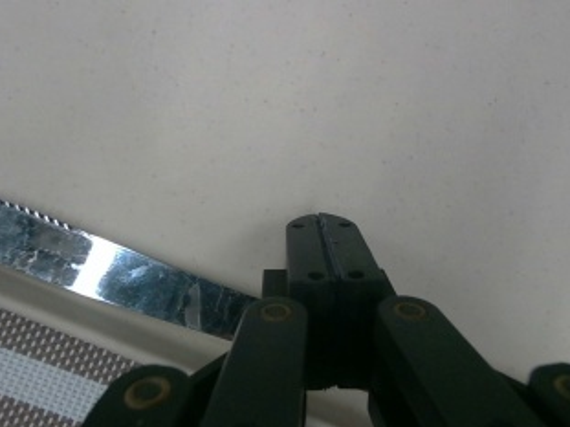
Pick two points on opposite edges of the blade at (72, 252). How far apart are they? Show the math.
Actual size ≈ 1.5 cm
Edges: (60, 285), (80, 232)
Size in the image = √((80 - 60)² + (285 - 232)²) = 57 px
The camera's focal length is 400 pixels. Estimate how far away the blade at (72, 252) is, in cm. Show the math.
Distance from the camera = focal length · actual size / size in the image = 400 · 1.5 / 57 = 10.5 cm
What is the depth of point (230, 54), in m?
0.112
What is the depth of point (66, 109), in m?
0.106
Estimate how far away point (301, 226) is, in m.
0.105
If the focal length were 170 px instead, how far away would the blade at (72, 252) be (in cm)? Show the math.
Distance from the camera = focal length · actual size / size in the image = 170 · 1.5 / 57 = 4.5 cm
